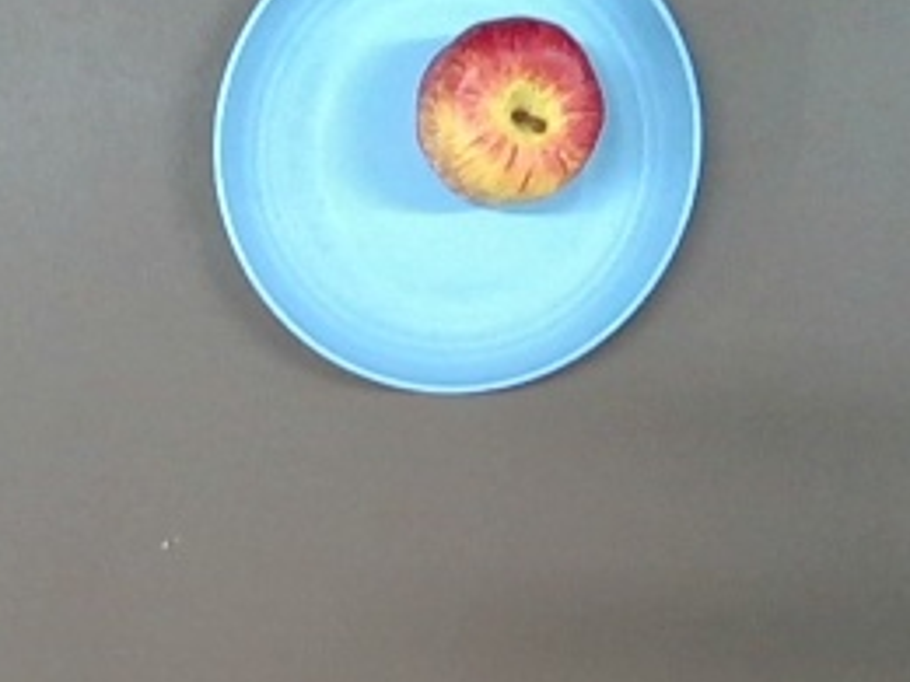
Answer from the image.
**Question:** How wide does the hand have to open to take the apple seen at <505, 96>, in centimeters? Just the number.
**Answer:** 7.1

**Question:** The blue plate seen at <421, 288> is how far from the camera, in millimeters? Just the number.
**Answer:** 585

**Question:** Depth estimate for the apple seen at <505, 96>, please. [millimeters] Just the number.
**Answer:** 513

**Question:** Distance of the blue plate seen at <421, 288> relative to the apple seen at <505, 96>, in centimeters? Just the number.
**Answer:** 9.7

